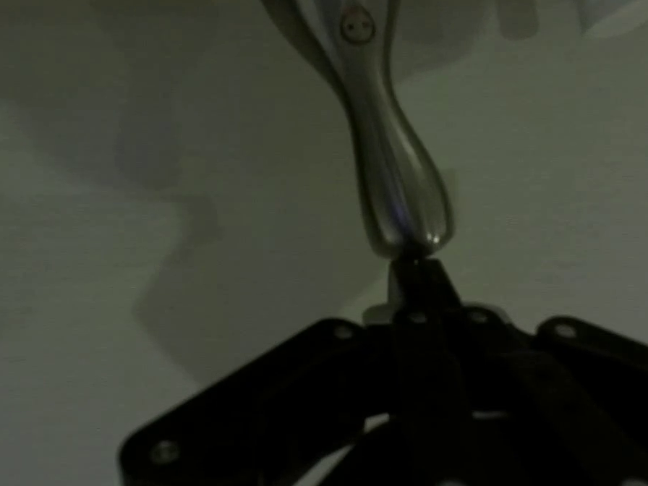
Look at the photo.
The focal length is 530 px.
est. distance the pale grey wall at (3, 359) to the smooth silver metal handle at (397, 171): 20.9 centimeters
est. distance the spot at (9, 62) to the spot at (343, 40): 18.0 centimeters
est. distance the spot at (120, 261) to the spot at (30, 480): 10.9 centimeters
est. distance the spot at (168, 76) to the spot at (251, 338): 13.7 centimeters
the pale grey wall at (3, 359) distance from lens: 24.7 centimeters
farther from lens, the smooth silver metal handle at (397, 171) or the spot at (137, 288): the spot at (137, 288)
